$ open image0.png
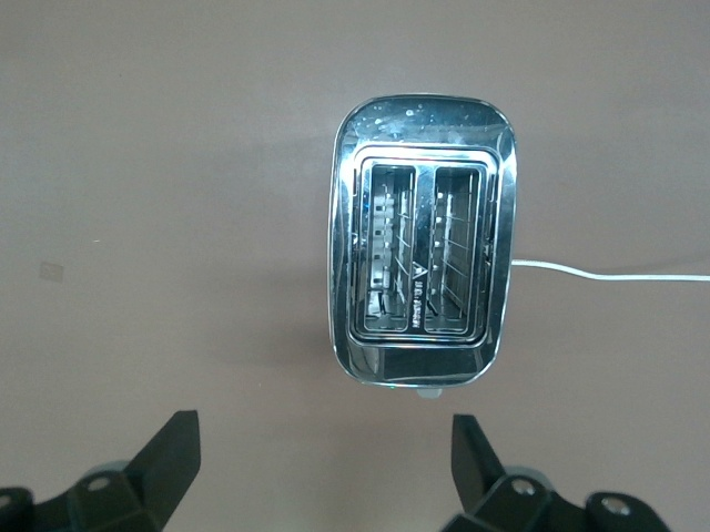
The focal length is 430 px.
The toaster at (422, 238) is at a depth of 36 cm.
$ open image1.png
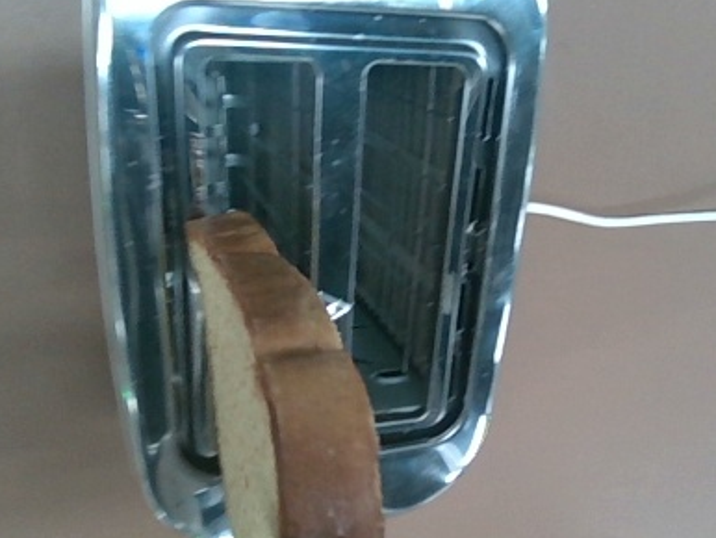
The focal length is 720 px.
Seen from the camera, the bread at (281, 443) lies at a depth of 12 cm.
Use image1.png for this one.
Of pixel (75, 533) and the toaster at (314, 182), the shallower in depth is the toaster at (314, 182).
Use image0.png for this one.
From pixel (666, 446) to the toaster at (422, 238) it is 51 cm.
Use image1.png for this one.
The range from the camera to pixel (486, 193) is 27 cm.
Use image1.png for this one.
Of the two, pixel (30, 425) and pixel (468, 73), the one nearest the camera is pixel (468, 73).
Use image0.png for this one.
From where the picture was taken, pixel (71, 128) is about 52 cm away.
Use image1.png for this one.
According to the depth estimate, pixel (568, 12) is 45 cm from the camera.
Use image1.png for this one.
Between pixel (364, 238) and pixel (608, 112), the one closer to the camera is pixel (364, 238).
